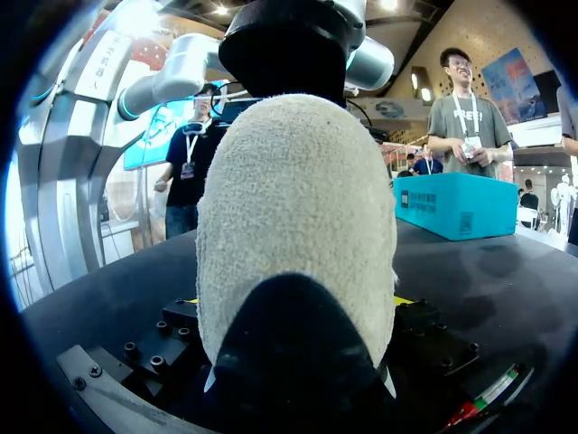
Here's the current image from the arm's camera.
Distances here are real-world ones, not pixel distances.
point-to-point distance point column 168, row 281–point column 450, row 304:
31.0 cm
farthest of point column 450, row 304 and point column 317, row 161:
point column 450, row 304
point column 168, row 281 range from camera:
18.5 cm
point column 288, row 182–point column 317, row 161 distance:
1.0 cm
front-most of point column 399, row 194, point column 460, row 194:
point column 460, row 194
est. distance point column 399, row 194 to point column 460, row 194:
30.1 cm
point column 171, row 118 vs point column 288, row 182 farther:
point column 171, row 118
